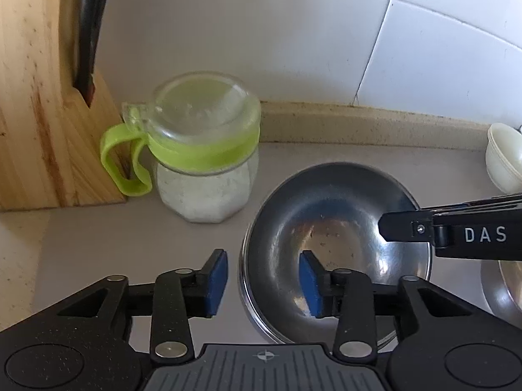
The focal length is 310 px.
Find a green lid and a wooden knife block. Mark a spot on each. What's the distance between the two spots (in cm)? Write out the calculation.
Green lid: pixel (199, 120), depth ≈ 18.9 cm
Wooden knife block: pixel (25, 131), depth ≈ 16.7 cm
Difference across the image ≈ 12.4 cm
Depth difference = 18.9 - 16.7 = 2.2 cm
Distance = sqrt(difference across the image^2 + depth difference^2) = sqrt(12.4^2 + 2.2^2) = 12.6 cm
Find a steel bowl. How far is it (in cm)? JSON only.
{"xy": [327, 211], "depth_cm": 16.2}
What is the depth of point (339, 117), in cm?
30.9
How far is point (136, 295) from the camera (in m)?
0.09
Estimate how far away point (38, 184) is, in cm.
20.9
